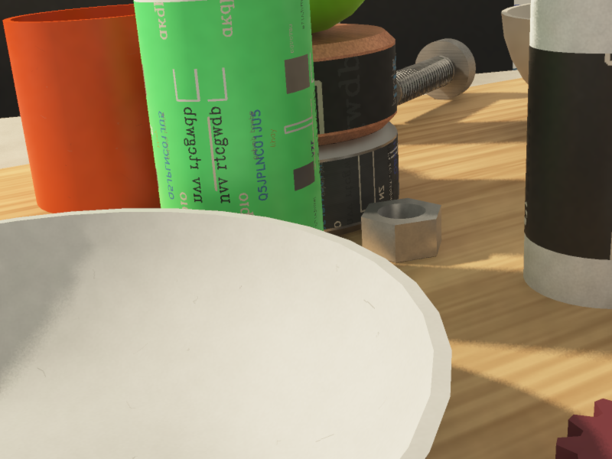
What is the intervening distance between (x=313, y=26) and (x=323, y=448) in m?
0.176

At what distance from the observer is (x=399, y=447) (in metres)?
0.126

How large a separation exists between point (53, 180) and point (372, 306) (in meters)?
0.213

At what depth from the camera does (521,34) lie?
0.405 metres

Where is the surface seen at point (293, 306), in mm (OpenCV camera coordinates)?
(-3, 18, 192)

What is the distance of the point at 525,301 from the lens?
0.780 feet

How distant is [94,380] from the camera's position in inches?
7.86

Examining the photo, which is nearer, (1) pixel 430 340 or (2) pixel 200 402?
(1) pixel 430 340

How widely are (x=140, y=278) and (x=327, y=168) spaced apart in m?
0.094

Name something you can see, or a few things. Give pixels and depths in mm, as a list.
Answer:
- bolt (437, 72): 497 mm
- mug (84, 109): 325 mm

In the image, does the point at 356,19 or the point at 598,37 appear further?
the point at 356,19

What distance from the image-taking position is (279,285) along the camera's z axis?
0.647ft

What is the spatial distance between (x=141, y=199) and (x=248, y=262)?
14.8 cm

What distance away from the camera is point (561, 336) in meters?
0.216

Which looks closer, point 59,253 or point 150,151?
point 59,253

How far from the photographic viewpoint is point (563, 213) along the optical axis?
22.7 cm

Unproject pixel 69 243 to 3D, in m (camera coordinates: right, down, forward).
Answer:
(-0.064, 0.004, 0.220)

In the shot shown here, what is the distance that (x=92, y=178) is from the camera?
335 mm
